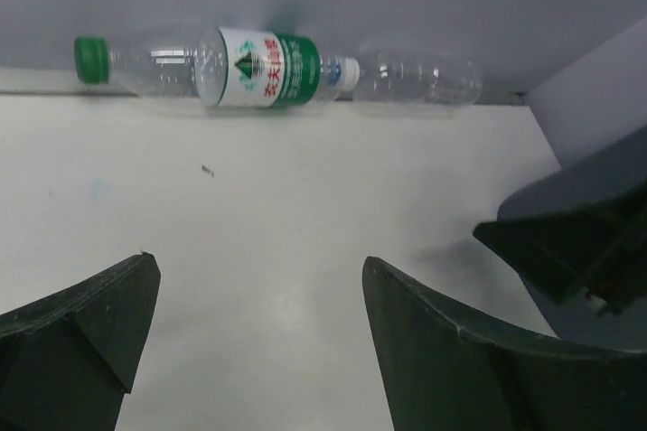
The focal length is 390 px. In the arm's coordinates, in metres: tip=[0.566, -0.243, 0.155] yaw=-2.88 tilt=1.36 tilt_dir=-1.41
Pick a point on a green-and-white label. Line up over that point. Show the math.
Green-and-white label: at (275, 62)
Spot straight below the gripper: (175, 325)
Offset right in the image ≈ 0.042 m
Offset up in the image ≈ 0.201 m
Image right, in the arm's axes = (cos(yaw), sin(yaw)) = (cos(-2.88), sin(-2.88)) = (-0.966, -0.259)
Image up, in the arm's axes = (-sin(yaw), cos(yaw)) = (0.259, -0.966)
Move = offset right · image right + offset up · image up = 0.042 · (-0.966, -0.259) + 0.201 · (0.259, -0.966) = (0.011, -0.205) m
Goal = tip + move = (0.566, -0.243) + (0.011, -0.205) = (0.577, -0.448) m
Length of the move = √(0.011² + (-0.205)²) = 0.205 m
Lined up before the move (within 0.02 m)? 0.205 ≥ 0.02, so no
